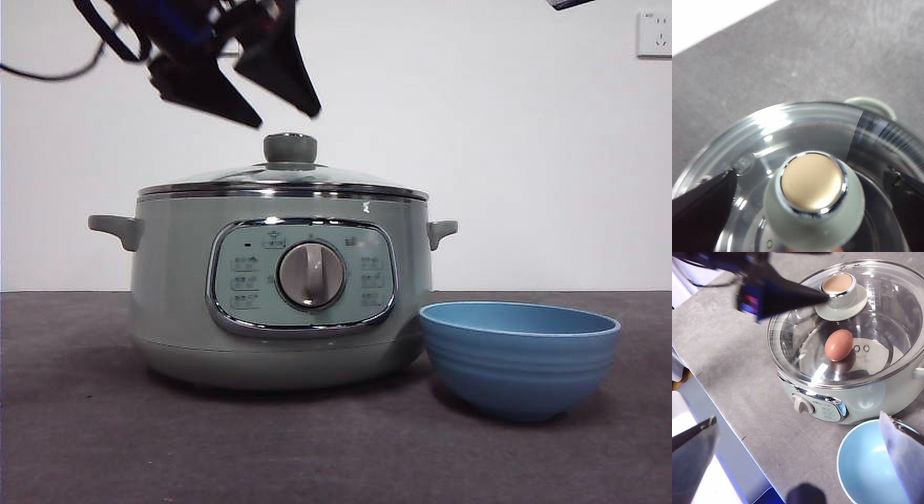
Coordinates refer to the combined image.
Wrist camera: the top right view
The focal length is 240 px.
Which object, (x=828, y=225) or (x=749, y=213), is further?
(x=749, y=213)

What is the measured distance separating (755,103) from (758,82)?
0.186 feet

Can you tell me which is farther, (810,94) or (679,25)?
(679,25)

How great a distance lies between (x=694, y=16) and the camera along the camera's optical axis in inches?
22.75

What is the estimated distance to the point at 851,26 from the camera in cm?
58.8

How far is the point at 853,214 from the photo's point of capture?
0.152m

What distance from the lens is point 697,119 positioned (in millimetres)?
454

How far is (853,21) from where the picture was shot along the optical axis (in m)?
0.599

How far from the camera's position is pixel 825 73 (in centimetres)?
49.4

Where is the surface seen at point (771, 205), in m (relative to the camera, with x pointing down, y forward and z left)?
(0.053, 0.161, 0.018)

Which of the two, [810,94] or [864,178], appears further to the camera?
[810,94]

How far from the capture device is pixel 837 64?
1.661 feet

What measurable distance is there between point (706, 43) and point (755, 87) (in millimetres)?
222

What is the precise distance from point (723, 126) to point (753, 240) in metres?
0.227

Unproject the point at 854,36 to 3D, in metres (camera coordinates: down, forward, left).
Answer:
(-0.212, 0.561, -0.134)

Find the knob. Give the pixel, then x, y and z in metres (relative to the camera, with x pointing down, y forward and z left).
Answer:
[812,184], at (0.036, 0.148, -0.009)

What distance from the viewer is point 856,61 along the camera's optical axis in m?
0.505
